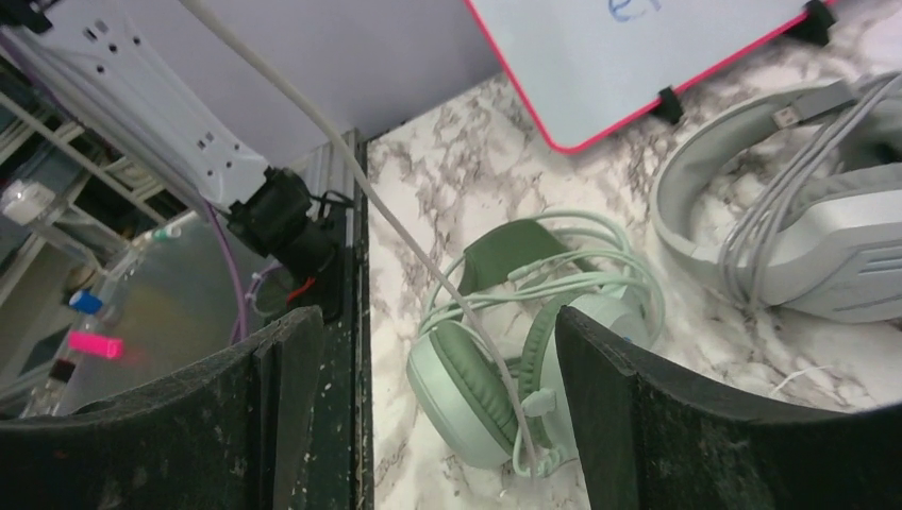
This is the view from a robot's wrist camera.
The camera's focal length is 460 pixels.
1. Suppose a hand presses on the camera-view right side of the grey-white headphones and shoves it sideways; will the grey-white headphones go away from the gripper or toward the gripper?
Toward the gripper.
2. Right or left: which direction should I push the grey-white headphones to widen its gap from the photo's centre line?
Right.
